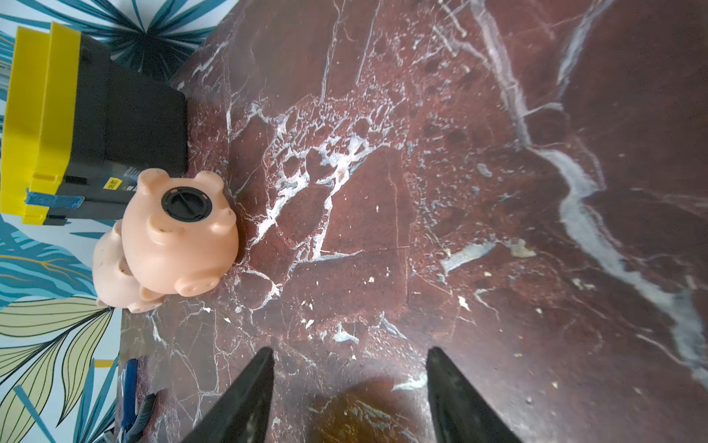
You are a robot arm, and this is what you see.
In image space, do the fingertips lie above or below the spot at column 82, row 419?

above

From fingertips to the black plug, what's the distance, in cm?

about 23.8 cm

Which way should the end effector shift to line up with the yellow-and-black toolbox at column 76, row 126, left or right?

left

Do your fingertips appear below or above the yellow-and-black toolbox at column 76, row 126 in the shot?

below

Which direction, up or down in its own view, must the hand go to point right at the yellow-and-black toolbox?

up

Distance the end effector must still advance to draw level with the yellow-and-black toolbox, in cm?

about 25.0 cm

